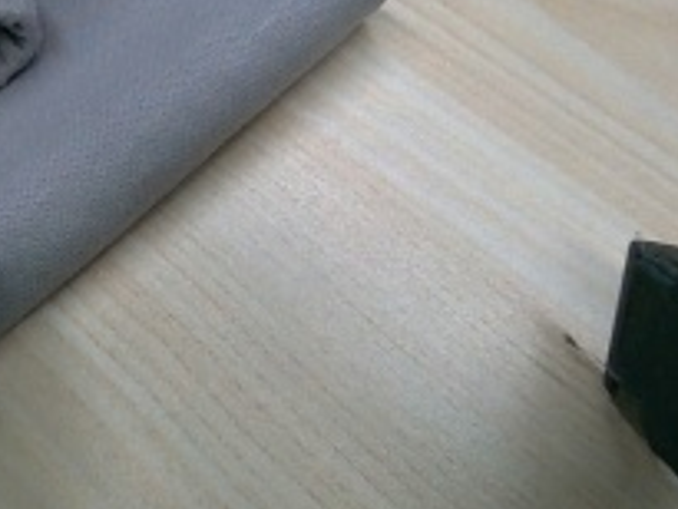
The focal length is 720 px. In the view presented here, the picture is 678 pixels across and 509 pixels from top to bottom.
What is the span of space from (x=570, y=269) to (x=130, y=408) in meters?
0.068

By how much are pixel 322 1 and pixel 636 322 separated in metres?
0.067

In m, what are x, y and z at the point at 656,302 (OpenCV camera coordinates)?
(0.035, 0.005, 0.086)

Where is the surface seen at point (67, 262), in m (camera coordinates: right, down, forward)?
(-0.039, 0.001, 0.099)

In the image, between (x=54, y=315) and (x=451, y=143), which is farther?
(x=451, y=143)

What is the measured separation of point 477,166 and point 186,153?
4.7 centimetres

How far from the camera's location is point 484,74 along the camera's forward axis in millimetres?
129

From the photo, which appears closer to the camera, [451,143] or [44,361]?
[44,361]

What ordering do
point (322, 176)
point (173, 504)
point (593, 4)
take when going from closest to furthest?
point (173, 504), point (322, 176), point (593, 4)

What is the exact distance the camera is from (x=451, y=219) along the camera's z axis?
115mm

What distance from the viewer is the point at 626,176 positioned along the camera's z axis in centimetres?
12.3

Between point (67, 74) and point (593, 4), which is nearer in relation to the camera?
point (67, 74)

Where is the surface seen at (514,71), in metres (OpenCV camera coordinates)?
(0.030, -0.032, 0.130)

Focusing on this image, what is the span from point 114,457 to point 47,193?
0.126 feet

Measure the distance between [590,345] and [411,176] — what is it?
0.118 feet

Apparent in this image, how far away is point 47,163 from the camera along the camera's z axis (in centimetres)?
10.1

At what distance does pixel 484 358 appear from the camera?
106 mm

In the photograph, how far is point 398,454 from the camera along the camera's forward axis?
0.098 m

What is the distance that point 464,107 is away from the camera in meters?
0.125

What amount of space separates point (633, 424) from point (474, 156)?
0.046 meters

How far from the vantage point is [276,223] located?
0.111m

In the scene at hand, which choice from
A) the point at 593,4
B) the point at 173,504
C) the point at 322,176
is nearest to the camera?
the point at 173,504

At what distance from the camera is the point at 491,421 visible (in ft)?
0.335
